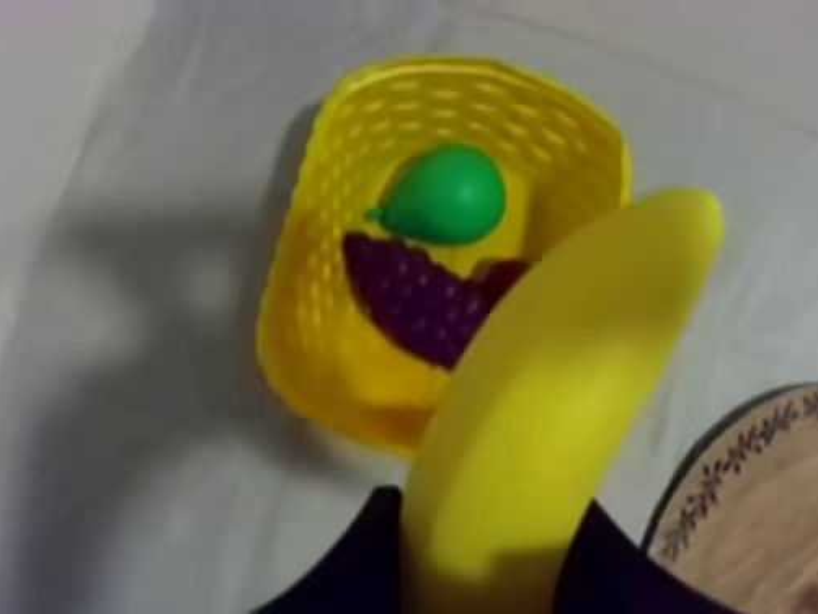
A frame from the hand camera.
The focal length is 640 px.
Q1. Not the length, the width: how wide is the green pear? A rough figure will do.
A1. 0.07 m.

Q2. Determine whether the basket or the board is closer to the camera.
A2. The basket.

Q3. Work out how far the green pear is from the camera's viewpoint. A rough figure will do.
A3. 0.41 m.

